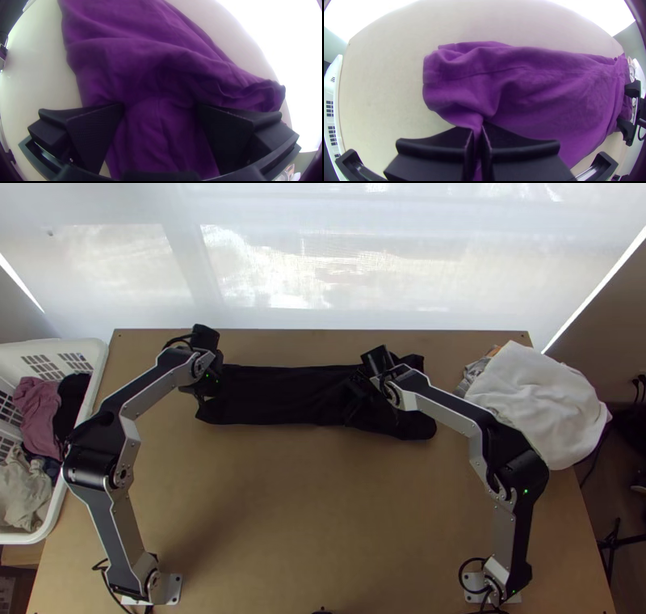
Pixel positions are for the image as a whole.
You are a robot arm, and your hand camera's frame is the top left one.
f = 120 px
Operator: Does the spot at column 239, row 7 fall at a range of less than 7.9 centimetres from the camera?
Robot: No
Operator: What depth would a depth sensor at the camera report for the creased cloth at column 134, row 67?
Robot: The depth is 9.5 centimetres.
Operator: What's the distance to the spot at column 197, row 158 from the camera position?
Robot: 9.1 centimetres or so.
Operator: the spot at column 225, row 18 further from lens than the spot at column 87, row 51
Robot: Yes
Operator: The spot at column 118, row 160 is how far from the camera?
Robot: 8.4 centimetres or so.
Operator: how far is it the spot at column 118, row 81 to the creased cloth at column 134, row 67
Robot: I get 2.0 centimetres.
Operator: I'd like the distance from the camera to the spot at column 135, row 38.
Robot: I'd estimate 10.7 centimetres.
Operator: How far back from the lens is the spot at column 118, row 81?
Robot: Roughly 9.6 centimetres from the viewpoint.
